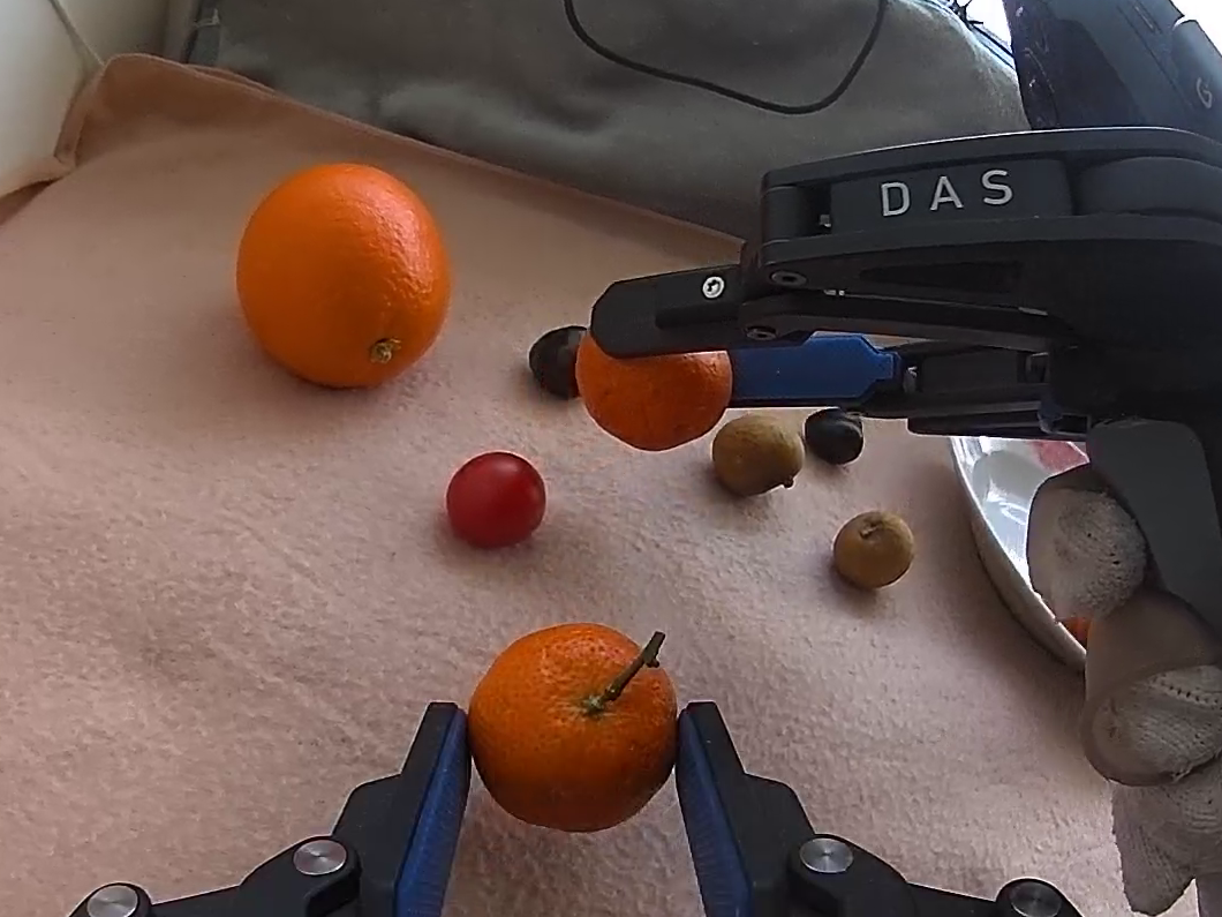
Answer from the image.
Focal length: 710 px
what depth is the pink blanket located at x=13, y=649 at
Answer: Roughly 11.2 centimetres from the viewpoint.
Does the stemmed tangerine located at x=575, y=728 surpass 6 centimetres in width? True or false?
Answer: False
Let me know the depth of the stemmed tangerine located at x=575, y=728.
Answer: The camera is 10.7 centimetres from the stemmed tangerine located at x=575, y=728.
